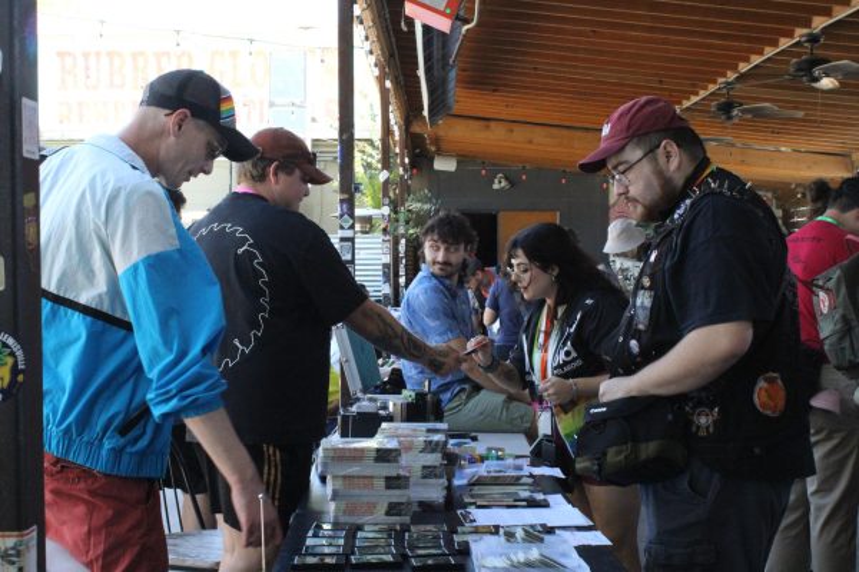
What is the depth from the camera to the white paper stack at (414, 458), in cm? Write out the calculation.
Edges: (413, 422), (413, 502)
Physical span across the line of sight ≈ 20.7 cm
Span in pixels = 502 − 422 = 80 px
Focal length ≈ 950 px
Depth = focal length × physical span / span in pixels = 950 × 20.7 / 80 = 245.8 cm
